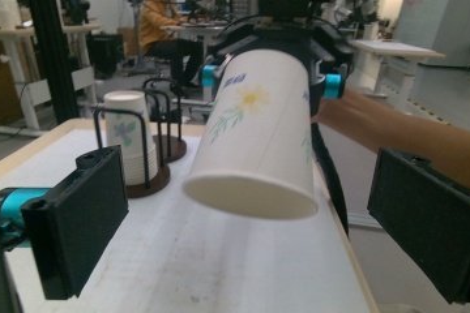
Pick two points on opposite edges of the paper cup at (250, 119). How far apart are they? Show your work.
Real span ~ 9.3 cm
Edges: (250, 51), (250, 215)
Apparent span = 215 - 51 = 164 px
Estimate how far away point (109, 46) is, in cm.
354.6
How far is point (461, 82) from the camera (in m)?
4.347
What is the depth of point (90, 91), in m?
2.705
